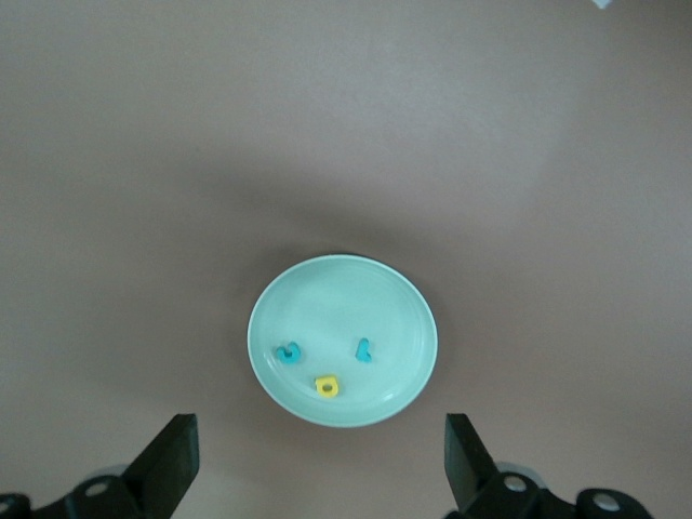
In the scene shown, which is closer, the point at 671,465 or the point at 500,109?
the point at 500,109

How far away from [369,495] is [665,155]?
0.50 meters

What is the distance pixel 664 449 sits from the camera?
1.618 feet

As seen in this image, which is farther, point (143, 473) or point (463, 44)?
point (463, 44)

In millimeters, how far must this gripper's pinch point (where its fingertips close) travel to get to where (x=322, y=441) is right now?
372

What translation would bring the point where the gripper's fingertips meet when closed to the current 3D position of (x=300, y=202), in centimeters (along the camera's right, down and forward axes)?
(-3.9, -12.4, 25.6)

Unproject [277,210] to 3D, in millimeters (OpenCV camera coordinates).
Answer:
(-73, -54, 423)

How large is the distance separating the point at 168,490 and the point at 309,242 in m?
0.32

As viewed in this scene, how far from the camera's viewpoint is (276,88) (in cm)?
38.9

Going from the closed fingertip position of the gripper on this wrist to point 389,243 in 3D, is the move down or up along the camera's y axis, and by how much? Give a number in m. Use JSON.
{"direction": "up", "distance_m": 0.083}

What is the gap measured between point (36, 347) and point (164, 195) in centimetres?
24.5

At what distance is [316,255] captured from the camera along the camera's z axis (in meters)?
0.44

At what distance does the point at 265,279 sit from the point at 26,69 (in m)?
0.30

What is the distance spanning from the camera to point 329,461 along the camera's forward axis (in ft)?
1.68

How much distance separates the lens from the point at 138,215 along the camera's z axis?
1.403ft

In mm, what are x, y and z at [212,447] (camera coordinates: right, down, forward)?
(-167, 224, 509)

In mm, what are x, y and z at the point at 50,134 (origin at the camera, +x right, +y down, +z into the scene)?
(-292, -127, 406)

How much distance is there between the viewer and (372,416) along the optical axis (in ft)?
1.52

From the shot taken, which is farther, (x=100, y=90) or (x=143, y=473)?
(x=100, y=90)

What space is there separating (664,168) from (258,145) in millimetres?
392

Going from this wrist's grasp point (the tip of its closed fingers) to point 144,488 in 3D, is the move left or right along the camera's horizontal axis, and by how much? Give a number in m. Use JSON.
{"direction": "left", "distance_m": 0.046}

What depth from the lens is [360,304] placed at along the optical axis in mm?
447

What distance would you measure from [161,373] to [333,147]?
32.2 cm

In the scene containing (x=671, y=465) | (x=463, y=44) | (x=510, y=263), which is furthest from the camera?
(x=671, y=465)

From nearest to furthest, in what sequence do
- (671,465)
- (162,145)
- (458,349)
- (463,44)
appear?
(463,44) → (162,145) → (458,349) → (671,465)

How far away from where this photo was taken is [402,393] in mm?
460

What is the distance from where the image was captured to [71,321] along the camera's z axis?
46.4cm
